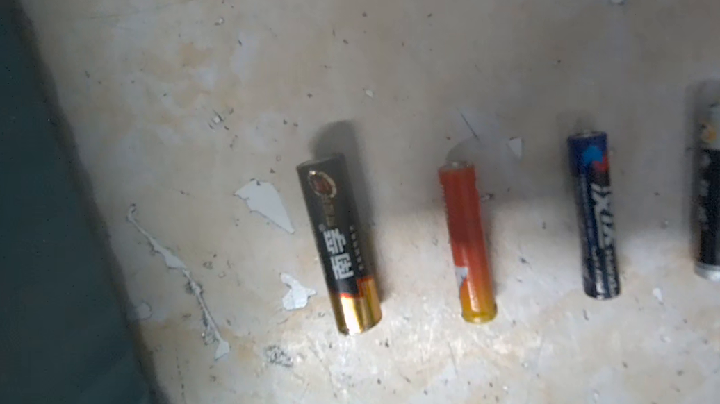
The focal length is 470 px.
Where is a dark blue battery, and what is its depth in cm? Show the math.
Location: (587, 145)
Edges: (586, 132), (600, 298)
Size in pixels = sqrt((600 - 586)^2 + (298 - 132)^2) = 167 px
Real size ≈ 4.2 cm
Distance = focal length * real size / size in pixels = 470 * 4.2 / 167 = 11.8 cm
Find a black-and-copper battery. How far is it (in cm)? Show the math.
Location: (328, 191)
Edges: (319, 159), (363, 331)
Size in pixels = sqrt((363 - 319)^2 + (331 - 159)^2) = 178 px
Real size ≈ 4.8 cm
Distance = focal length * real size / size in pixels = 470 * 4.8 / 178 = 12.7 cm
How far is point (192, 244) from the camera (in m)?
0.15
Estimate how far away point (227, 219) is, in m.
0.15
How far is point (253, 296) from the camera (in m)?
0.15
